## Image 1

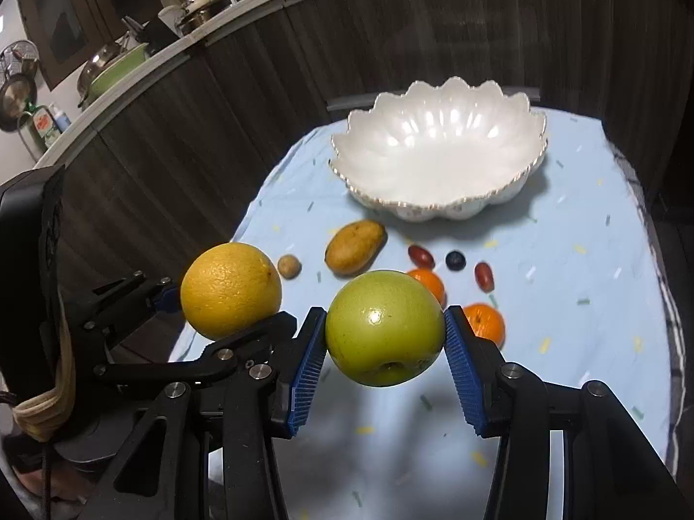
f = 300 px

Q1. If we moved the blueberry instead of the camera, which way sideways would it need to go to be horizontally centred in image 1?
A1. left

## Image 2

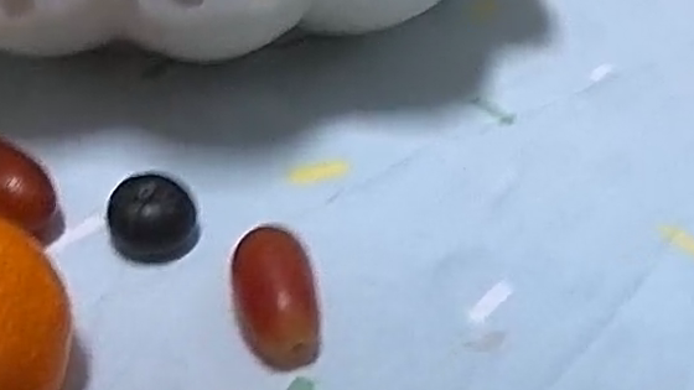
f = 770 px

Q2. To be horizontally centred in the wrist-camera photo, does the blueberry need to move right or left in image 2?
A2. right

